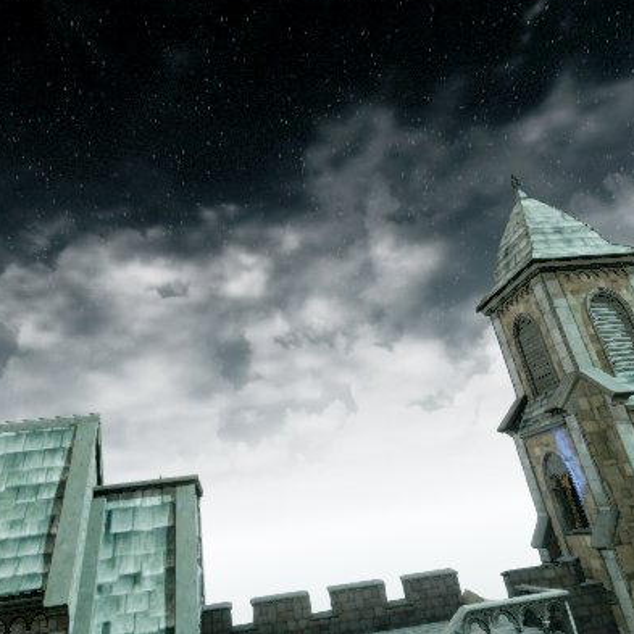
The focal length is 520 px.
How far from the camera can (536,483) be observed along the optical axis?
24472 millimetres

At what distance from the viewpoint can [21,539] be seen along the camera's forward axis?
51.7 feet

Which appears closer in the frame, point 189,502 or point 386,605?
point 189,502

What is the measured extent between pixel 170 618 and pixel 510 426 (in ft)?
54.2

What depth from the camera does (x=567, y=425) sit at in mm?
21977

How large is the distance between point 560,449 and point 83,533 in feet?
60.3

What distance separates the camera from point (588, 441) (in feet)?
69.2

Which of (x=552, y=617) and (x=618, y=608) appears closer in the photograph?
(x=552, y=617)

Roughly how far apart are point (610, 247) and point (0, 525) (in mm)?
26732

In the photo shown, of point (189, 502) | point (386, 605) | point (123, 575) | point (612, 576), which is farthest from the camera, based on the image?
point (386, 605)

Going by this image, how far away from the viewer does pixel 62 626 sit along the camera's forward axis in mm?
15008

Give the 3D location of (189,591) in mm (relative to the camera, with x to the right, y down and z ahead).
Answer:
(-3984, 8239, 16501)

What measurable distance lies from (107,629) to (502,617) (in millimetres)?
15237

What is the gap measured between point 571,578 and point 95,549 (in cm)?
1714

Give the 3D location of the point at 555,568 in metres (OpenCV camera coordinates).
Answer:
(8.74, 9.20, 21.20)

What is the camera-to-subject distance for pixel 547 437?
76.8ft

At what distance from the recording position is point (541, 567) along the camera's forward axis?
2112 cm

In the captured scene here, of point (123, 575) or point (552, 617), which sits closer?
point (123, 575)

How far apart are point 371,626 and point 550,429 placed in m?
10.8

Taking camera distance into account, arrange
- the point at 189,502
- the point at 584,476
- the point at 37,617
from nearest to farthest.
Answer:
the point at 37,617, the point at 189,502, the point at 584,476

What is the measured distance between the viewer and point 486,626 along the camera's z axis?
1753cm

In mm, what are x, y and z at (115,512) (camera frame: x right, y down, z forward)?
(-6990, 6579, 18022)

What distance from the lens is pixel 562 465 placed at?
22853mm
